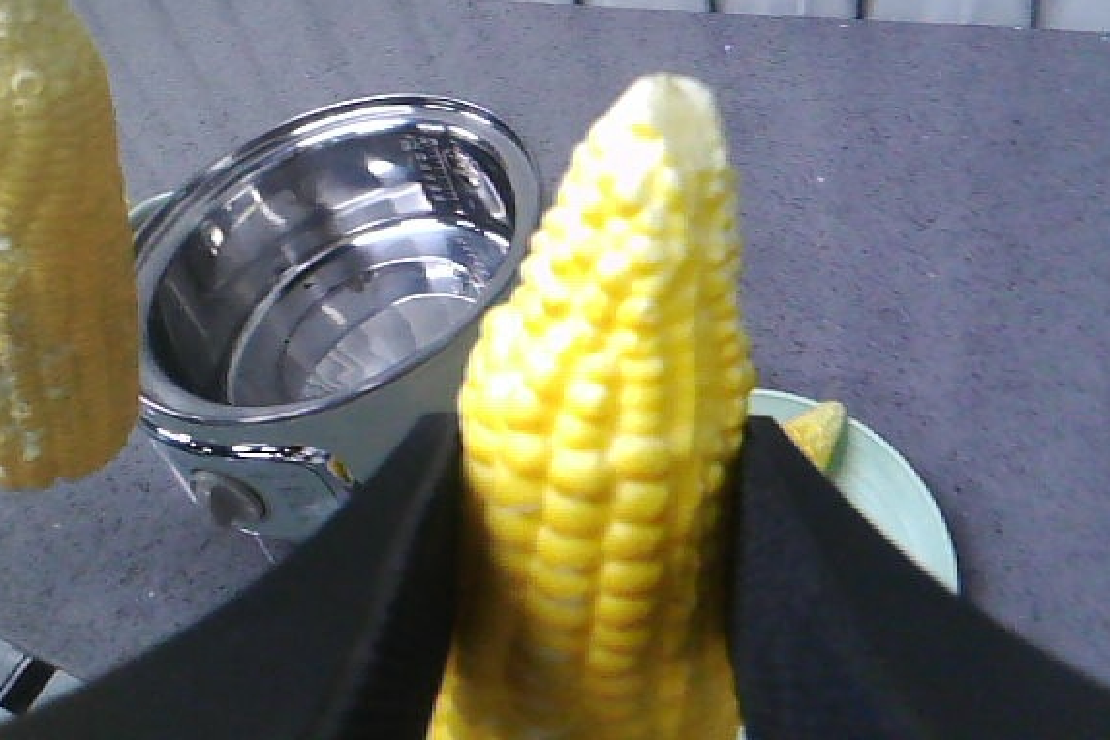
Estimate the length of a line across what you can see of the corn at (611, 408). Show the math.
Real span ≈ 3.2 cm
Edges: (459, 402), (745, 415)
Span in the image = √((745 - 459)² + (415 - 402)²) = 286 px
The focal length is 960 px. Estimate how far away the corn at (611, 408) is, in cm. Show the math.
Distance from the camera = focal length · real span / span in the image = 960 · 3.2 / 286 = 10.7 cm
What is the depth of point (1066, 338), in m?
0.509
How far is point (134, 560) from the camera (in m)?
0.530
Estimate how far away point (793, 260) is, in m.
0.586
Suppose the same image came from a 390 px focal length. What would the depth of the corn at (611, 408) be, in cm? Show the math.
Distance from the camera = focal length · real span / span in the image = 390 · 3.2 / 286 = 4.4 cm
